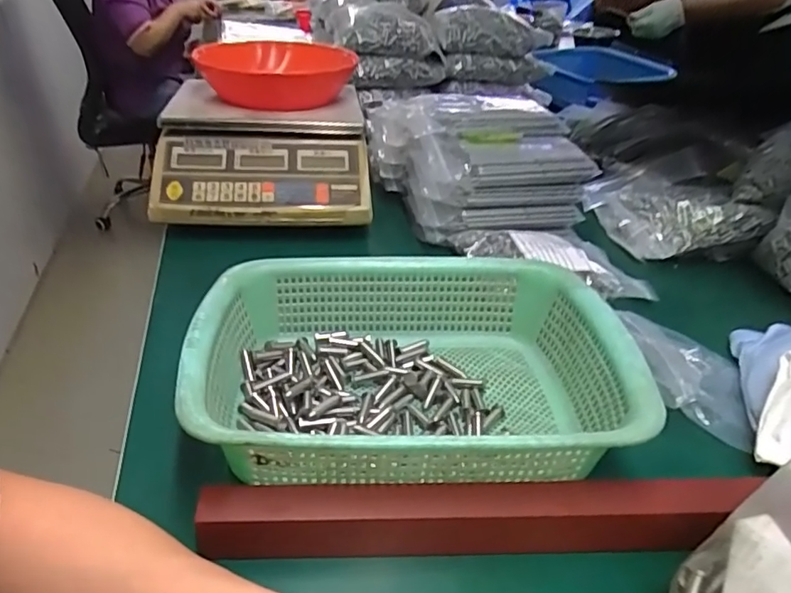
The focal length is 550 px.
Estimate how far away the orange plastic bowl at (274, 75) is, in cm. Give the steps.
Edges: (192, 62), (358, 62)
True span ≈ 22.7 cm
Apparent span = 358 − 192 = 166 px
Distance from the camera = focal length × true span / apparent span = 550 × 22.7 / 166 = 75.2 cm
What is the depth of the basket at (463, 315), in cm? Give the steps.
Edges: (173, 401), (661, 395)
True span ≈ 36.6 cm
Apparent span = √((661 − 173)² + (401 − 395)²) = 488 px
Distance from the camera = focal length × true span / apparent span = 550 × 36.6 / 488 = 41.2 cm
